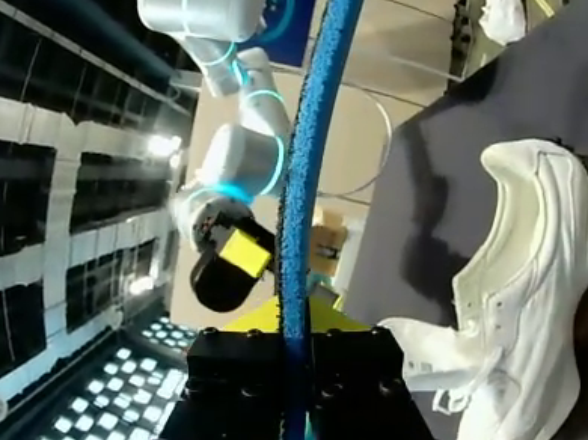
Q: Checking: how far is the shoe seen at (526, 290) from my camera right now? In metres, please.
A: Approx. 0.161 metres
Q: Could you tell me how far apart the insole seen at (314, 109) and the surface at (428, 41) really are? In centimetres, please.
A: Approx. 260.2 centimetres
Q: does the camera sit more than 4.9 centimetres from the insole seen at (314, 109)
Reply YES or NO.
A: YES
